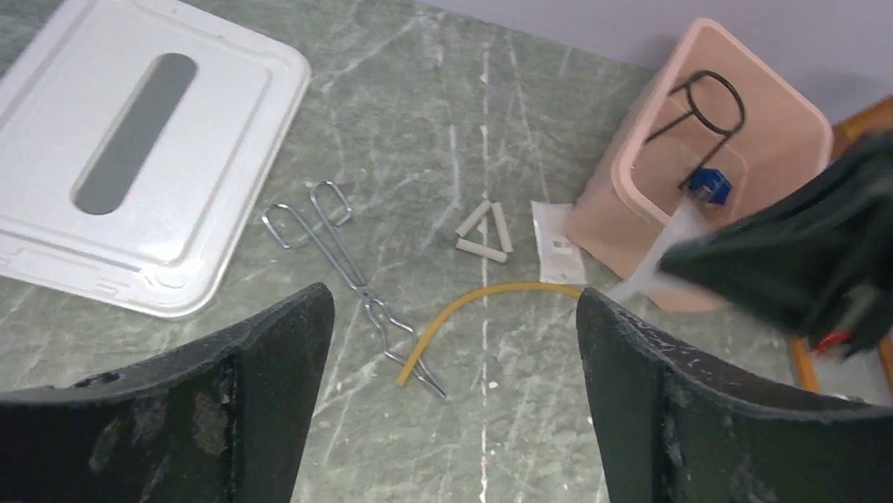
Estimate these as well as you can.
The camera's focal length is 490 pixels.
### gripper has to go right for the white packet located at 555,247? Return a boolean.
true

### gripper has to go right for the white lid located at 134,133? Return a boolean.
false

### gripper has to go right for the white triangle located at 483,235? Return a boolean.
true

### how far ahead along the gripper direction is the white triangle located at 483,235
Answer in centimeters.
24.8

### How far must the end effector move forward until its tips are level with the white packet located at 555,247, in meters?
0.253

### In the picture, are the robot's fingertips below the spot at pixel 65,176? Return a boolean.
true

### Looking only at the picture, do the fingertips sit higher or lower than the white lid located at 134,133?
lower

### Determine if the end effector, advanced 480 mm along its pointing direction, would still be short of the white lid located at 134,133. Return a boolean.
false

